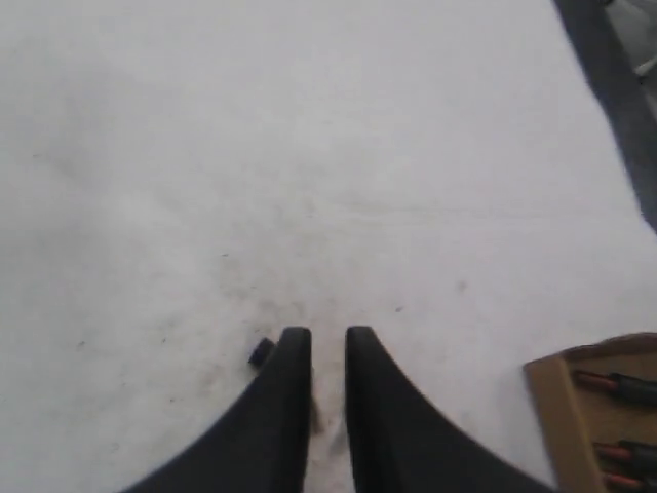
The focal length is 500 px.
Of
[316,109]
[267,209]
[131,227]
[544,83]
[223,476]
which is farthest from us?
[544,83]

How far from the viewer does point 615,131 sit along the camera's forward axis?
47.0cm

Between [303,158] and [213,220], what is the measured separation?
0.081 m

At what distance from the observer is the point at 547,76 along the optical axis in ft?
1.552

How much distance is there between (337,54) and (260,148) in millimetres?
115

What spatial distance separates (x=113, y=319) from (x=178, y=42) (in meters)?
0.206

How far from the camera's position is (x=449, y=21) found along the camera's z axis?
466 mm

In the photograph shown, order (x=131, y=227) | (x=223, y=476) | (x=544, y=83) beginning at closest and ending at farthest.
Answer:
1. (x=223, y=476)
2. (x=131, y=227)
3. (x=544, y=83)

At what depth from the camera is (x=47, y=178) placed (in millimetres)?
309

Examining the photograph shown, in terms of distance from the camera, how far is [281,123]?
1.219 feet

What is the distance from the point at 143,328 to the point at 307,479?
0.414 feet

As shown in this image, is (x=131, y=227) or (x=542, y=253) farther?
(x=542, y=253)

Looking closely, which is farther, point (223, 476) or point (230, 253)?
point (230, 253)

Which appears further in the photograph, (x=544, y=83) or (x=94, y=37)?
(x=544, y=83)

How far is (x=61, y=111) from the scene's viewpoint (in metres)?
0.328

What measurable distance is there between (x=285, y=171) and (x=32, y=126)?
0.162m

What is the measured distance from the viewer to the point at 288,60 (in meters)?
0.396

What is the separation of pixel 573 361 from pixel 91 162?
349mm

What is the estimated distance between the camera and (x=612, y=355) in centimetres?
36.8

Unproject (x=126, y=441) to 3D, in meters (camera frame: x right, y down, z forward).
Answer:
(-0.107, 0.115, 0.268)

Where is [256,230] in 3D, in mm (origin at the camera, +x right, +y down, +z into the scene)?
(-48, 5, 333)

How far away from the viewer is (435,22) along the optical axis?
461 millimetres

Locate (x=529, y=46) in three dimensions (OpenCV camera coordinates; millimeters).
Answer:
(190, -168, 483)
